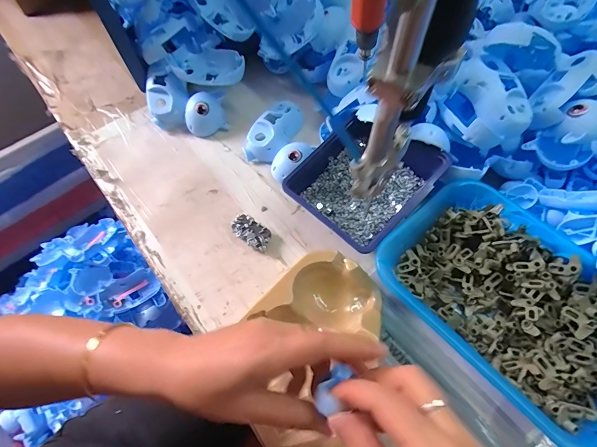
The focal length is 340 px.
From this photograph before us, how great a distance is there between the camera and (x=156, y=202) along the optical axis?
0.490 m

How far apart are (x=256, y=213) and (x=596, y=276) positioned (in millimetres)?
385

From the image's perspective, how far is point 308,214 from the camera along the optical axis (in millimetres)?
471

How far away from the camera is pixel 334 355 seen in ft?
0.716

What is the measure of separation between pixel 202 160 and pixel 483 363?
44.9 cm

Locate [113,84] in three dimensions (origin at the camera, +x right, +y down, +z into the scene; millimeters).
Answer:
(-354, -266, 652)

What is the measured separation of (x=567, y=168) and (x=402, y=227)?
8.52 inches

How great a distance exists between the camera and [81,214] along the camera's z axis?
117.1 centimetres

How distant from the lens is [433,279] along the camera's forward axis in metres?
0.396

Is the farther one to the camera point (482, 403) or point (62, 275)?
point (62, 275)

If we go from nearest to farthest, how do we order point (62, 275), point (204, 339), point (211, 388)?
point (211, 388), point (204, 339), point (62, 275)

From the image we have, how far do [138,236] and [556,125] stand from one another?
1.799ft

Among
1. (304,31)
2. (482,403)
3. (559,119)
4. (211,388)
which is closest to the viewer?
(211,388)

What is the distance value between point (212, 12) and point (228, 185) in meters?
0.290

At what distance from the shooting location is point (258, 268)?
434 mm

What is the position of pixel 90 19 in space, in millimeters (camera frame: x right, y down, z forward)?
(-458, -451, 749)

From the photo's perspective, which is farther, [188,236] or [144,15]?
[144,15]

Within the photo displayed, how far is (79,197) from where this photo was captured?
113.3 cm

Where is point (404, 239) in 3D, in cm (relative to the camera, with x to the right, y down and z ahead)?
(12.2, 1.8, 39.1)

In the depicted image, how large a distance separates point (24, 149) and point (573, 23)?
127.4 centimetres

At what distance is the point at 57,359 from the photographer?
0.883 ft

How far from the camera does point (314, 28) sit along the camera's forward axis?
1.617ft

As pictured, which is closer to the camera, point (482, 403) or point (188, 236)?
point (482, 403)
